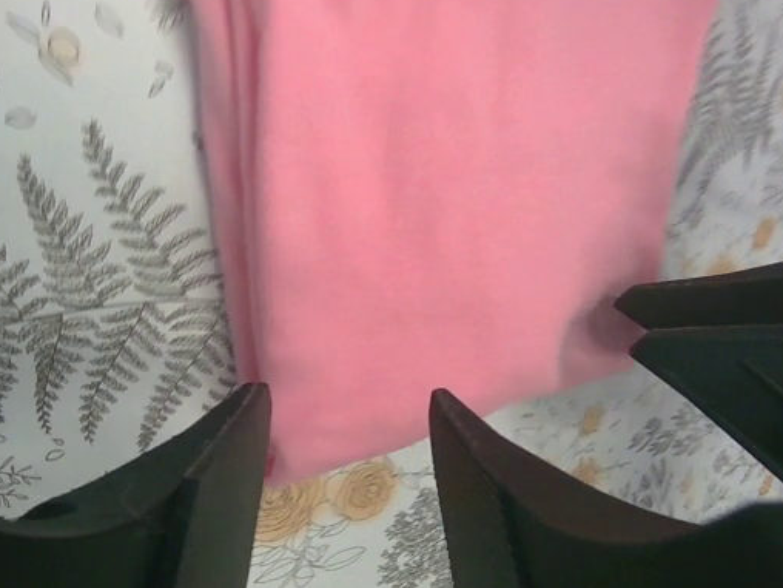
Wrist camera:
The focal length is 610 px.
Question: Ignoring left-right and up-down, how far ahead of the fingers along the approach axis is the pink cloth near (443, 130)? Reply in plain English.
Answer: Close to 9.8 centimetres.

Question: lateral offset of the pink cloth from the gripper fingers? Reply in plain English.
Answer: Probably 3.2 centimetres right.

